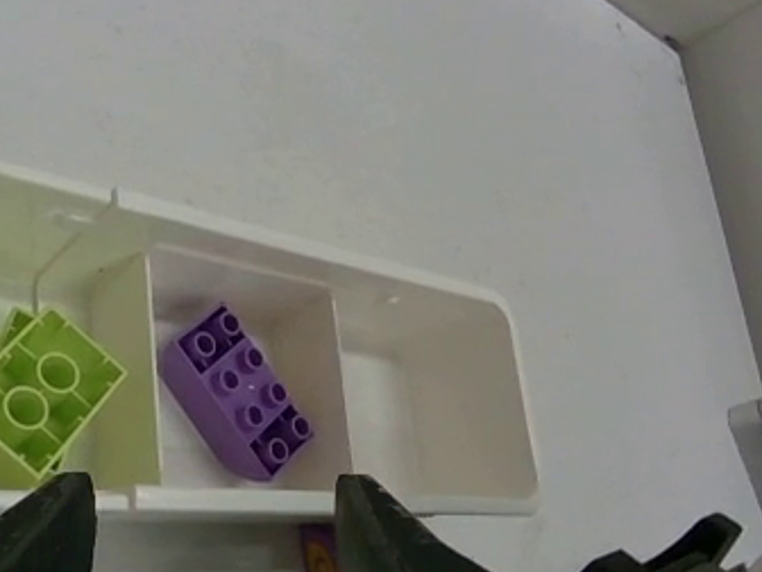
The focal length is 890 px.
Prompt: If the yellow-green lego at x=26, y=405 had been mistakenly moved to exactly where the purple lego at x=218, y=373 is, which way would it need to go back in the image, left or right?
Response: Left

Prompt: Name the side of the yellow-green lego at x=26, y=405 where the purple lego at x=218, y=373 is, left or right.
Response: Right

